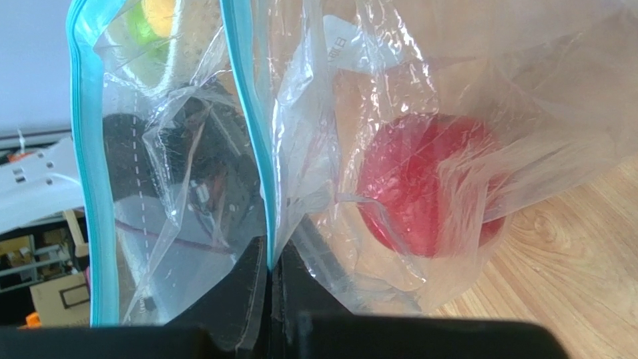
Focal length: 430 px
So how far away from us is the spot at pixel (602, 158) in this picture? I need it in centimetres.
about 22.9 centimetres
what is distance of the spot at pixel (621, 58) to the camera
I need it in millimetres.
about 217 millimetres
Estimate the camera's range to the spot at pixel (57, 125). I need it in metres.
about 0.723 metres
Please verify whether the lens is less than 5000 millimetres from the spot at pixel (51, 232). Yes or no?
yes
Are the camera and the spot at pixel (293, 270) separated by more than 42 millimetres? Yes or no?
yes
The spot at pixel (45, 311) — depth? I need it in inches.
about 127.9 inches
